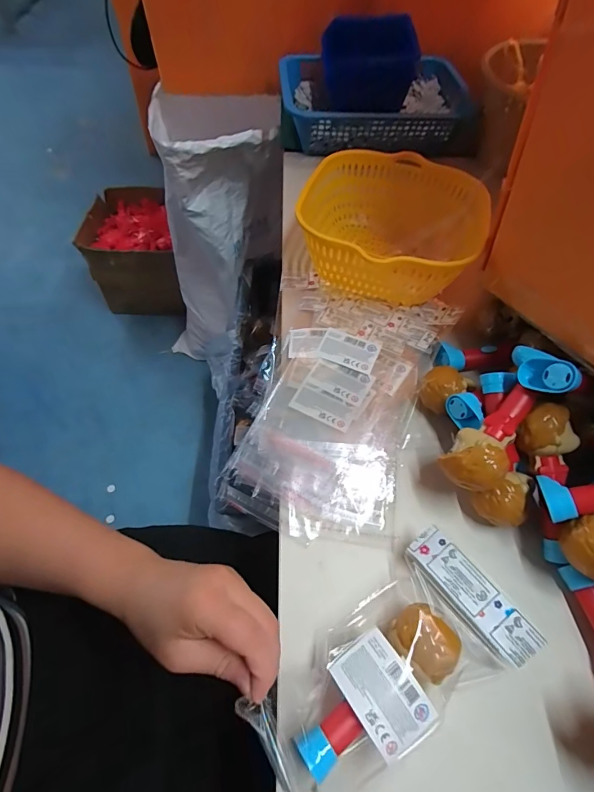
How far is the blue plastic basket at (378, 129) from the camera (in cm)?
61.5
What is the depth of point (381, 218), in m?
0.40
